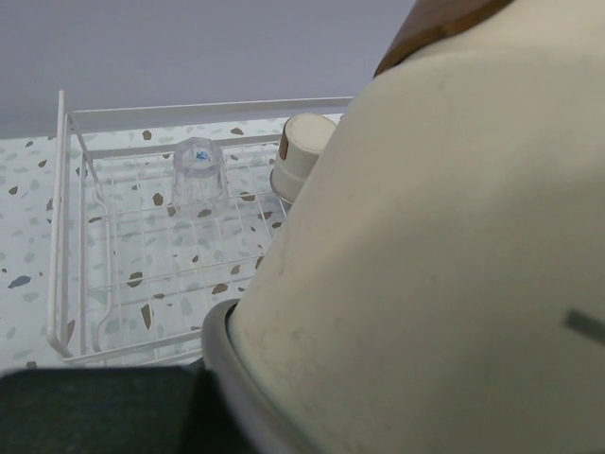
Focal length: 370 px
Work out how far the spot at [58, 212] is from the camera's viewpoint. 27.0 cm
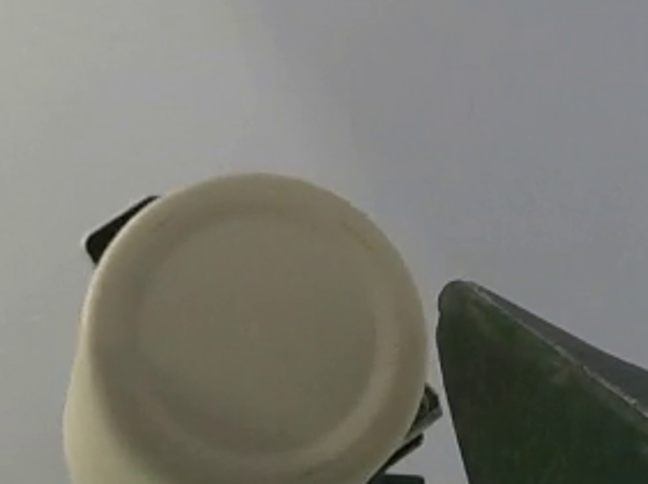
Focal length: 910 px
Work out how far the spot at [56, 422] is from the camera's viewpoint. 80.3 cm
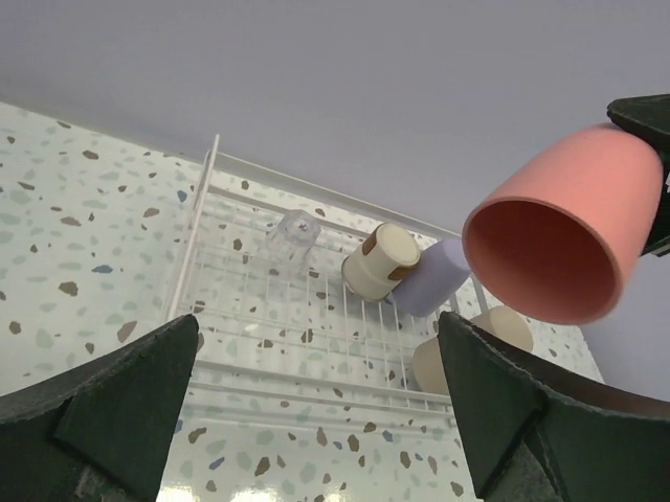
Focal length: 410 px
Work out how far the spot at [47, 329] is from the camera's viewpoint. 39.0 cm
